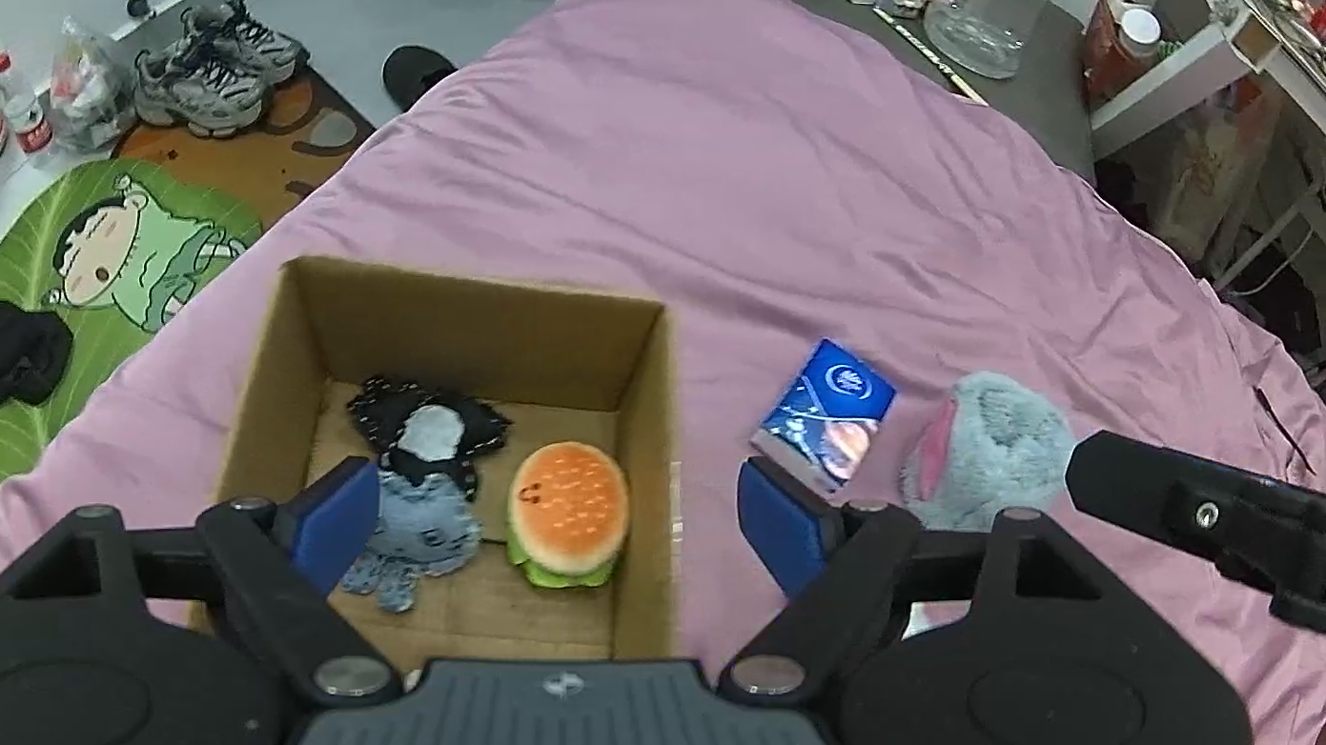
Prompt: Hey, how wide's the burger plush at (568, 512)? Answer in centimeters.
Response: 4.8cm

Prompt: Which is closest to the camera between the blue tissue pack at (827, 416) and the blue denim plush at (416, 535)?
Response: the blue denim plush

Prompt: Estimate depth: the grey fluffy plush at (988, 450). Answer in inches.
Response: 11.1in

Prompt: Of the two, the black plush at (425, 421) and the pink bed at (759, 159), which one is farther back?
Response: the pink bed

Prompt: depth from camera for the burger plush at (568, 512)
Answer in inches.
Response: 10.6in

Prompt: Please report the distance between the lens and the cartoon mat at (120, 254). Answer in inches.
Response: 34.5in

